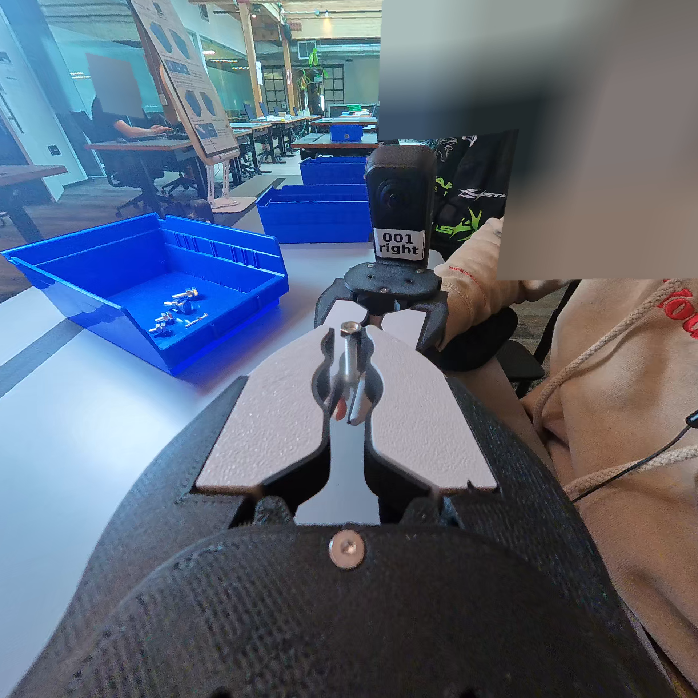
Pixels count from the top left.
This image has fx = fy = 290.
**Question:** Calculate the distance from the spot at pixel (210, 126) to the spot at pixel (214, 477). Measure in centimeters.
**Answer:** 121.6

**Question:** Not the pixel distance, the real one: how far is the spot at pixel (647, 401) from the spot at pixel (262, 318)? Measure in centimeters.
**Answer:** 41.7

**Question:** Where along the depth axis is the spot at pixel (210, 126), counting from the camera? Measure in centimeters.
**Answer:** 93.7

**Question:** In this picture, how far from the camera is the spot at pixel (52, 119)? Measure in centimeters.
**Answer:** 432.3

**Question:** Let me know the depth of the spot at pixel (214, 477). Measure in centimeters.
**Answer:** 6.5

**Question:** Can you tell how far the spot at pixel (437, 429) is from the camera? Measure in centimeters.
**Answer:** 7.7

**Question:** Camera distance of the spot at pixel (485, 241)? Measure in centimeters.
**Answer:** 37.8

